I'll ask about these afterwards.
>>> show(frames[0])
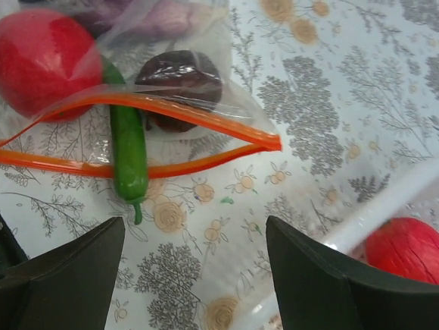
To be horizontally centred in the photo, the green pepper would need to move right.
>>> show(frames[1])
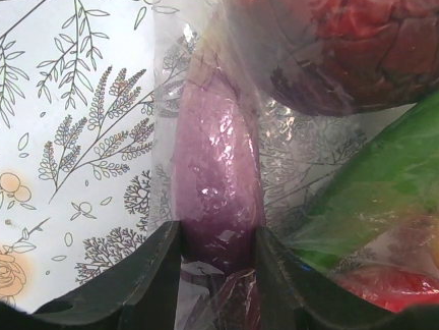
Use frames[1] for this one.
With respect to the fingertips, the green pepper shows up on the right side of the frame.
